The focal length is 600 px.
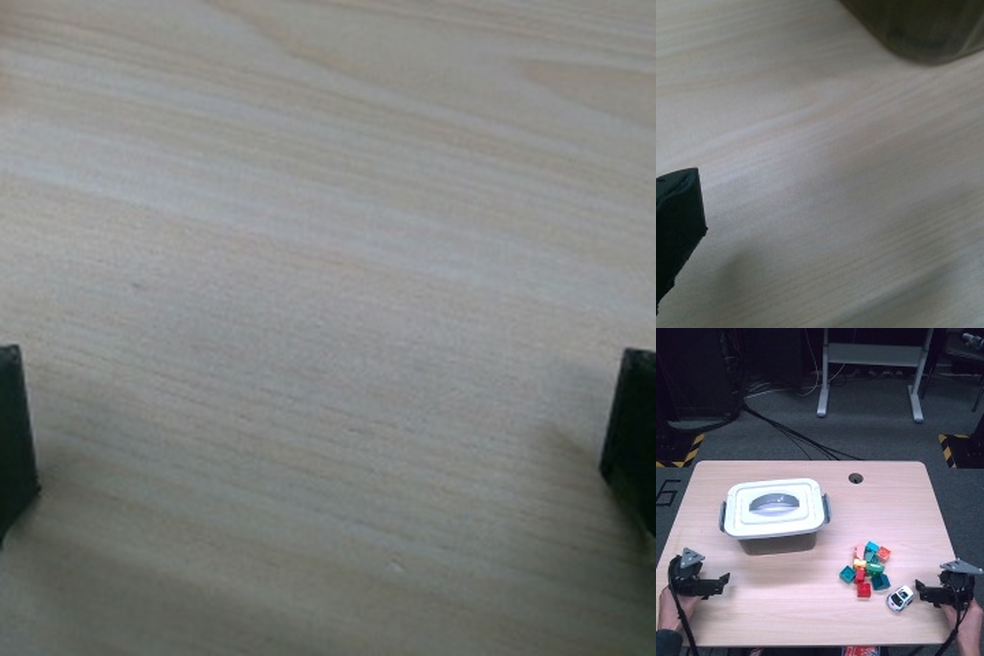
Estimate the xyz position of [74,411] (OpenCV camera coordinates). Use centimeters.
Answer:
(-4.4, 1.4, 9.9)

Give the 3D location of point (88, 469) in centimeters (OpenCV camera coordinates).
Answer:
(-4.0, 2.3, 9.4)

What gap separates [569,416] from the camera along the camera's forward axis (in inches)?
4.23

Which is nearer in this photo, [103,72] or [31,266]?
[31,266]

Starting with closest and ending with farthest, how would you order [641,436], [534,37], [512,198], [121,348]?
[641,436] < [121,348] < [512,198] < [534,37]

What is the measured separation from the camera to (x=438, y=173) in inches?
5.12

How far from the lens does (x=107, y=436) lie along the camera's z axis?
0.319 feet

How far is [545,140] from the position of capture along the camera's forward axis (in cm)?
13.7

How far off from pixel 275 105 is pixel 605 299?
0.081 m

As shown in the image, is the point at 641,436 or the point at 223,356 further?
the point at 223,356

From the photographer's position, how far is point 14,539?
8.8 centimetres

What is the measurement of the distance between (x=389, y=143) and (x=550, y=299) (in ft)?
0.157

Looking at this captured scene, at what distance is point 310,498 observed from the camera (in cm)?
9.6

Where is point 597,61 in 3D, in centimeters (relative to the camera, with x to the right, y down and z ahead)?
(6.4, -6.4, 15.0)

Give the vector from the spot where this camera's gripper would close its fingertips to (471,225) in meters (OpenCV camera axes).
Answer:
(0.032, -0.027, 0.012)

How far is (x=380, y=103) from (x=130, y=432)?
9.3 centimetres

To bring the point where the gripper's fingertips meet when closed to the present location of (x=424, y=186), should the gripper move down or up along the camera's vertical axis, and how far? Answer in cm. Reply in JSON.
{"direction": "up", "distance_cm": 3.6}

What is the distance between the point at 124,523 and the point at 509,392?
0.227 ft

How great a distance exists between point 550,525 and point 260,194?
0.081m

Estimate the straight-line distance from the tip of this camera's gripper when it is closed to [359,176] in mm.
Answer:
43

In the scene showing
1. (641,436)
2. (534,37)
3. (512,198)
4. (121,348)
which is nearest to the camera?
(641,436)

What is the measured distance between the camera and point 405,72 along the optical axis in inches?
5.66

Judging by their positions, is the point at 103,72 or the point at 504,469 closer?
the point at 504,469

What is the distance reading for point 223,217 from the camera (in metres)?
0.120

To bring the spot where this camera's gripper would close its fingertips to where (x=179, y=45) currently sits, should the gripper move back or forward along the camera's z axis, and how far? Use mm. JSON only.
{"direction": "forward", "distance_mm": 29}

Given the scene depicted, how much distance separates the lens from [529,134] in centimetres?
13.7

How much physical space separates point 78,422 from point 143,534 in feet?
0.074
